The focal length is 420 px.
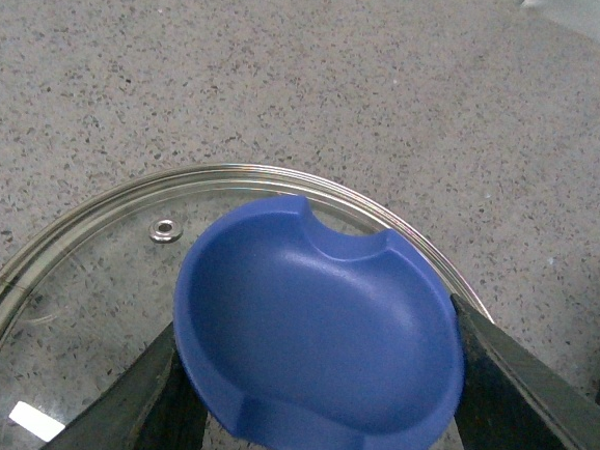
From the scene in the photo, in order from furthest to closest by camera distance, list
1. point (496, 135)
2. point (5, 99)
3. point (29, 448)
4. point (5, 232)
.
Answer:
1. point (496, 135)
2. point (5, 99)
3. point (5, 232)
4. point (29, 448)

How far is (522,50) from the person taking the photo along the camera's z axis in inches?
12.57

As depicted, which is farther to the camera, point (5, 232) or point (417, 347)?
point (5, 232)

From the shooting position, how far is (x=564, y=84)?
306 millimetres

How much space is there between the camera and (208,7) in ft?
0.80

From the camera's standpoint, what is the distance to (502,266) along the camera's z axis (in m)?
0.19

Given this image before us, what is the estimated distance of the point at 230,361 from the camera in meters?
0.08

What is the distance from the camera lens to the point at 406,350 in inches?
3.32

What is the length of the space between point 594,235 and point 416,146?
0.10 metres

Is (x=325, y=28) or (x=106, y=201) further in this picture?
(x=325, y=28)

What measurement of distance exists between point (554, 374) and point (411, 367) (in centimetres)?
2.4

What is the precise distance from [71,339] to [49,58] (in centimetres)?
13.6

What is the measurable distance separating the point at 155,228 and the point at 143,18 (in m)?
0.14

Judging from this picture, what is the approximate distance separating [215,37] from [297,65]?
47 mm

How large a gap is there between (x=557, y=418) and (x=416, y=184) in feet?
0.49

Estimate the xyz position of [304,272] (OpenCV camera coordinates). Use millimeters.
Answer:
(1, 10, 92)

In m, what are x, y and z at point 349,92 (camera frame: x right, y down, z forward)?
(0.027, -0.073, 0.231)

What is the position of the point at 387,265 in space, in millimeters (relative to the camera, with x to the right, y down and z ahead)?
(19, 9, 91)

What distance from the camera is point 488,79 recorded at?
281mm

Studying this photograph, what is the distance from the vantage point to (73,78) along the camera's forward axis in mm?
184

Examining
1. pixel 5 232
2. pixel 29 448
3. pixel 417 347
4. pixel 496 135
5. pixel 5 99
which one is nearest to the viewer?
pixel 417 347

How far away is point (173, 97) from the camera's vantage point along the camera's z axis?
193mm

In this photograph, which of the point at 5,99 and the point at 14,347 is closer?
the point at 14,347
